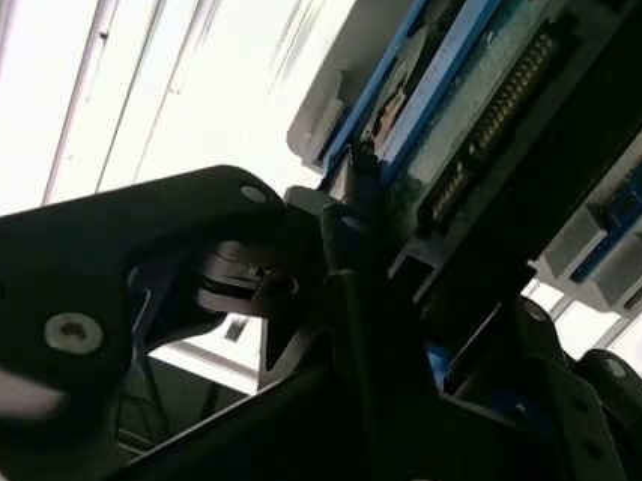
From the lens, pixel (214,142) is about 307 mm away.
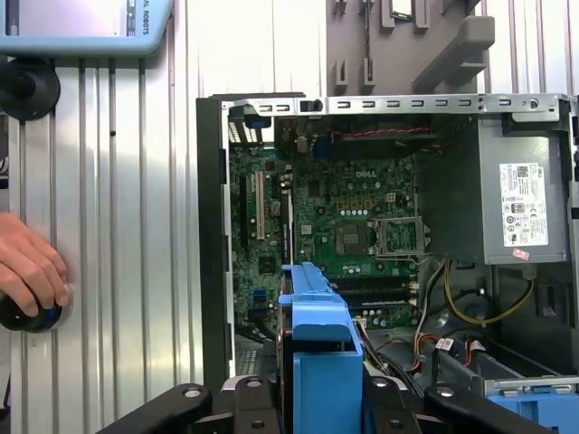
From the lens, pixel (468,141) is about 350 mm away.
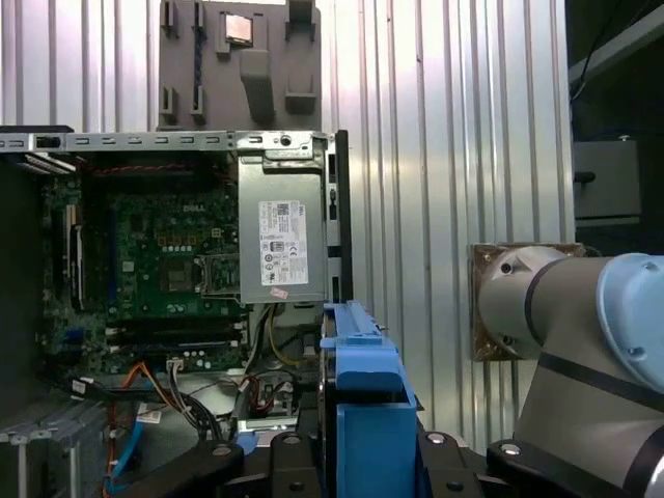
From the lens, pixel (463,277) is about 563 mm away.
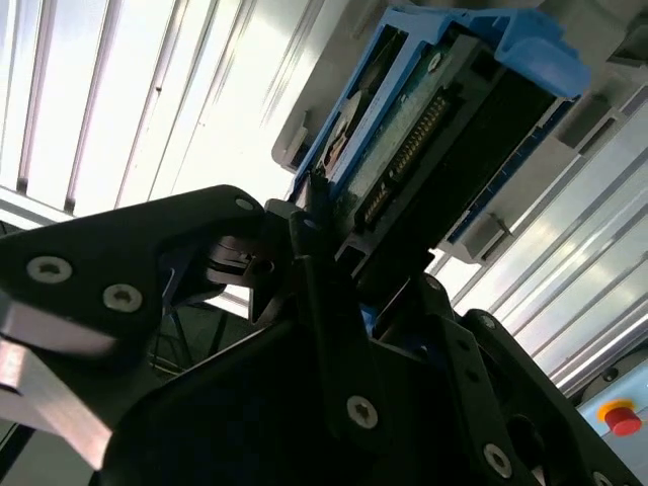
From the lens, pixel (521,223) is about 351 mm away.
